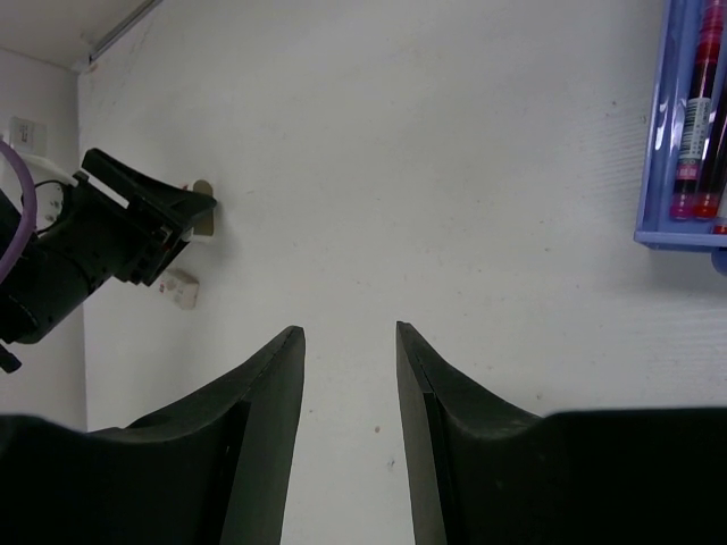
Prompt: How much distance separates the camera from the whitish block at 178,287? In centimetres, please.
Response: 48.6 cm

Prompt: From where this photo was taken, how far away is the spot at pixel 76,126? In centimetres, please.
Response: 73.6 cm

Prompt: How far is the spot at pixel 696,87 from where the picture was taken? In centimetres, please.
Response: 22.2 cm

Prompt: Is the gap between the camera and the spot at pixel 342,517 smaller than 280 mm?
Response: Nope

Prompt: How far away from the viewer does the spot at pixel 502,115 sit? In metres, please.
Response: 0.292 m

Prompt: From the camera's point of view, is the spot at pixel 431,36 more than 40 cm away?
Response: Nope

